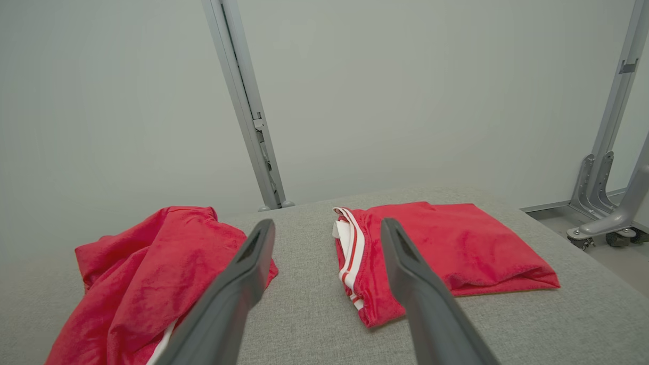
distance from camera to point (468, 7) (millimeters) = 627
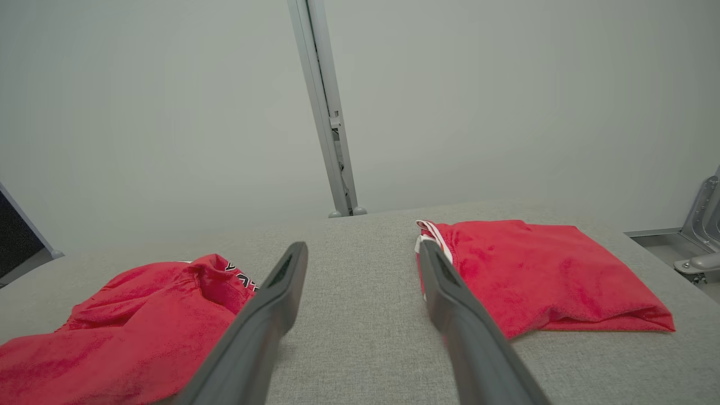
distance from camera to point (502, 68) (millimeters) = 596
